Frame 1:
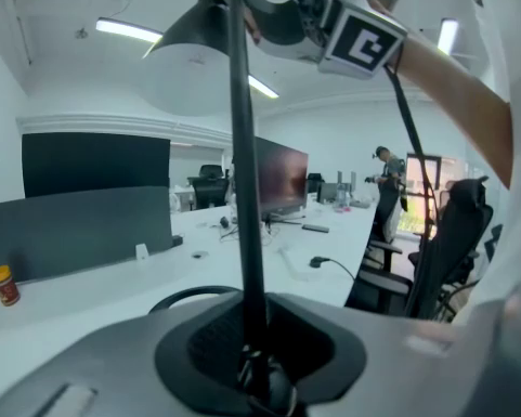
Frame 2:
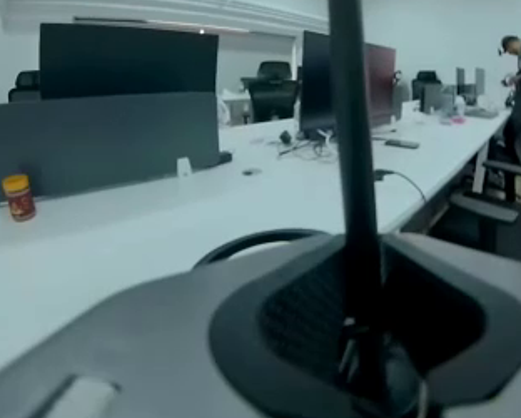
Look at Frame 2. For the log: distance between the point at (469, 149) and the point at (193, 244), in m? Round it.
1.1 metres

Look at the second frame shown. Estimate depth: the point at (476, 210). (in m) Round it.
0.6 metres

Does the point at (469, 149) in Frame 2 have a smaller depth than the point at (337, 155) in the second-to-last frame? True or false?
true

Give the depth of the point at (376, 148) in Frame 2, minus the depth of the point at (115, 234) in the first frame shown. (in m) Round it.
0.6 metres

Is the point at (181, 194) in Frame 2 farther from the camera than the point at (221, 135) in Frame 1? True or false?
false

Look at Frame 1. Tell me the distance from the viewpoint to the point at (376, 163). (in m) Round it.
3.2 metres

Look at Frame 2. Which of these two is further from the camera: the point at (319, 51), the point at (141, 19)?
the point at (141, 19)

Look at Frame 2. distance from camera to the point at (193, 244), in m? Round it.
0.5 metres

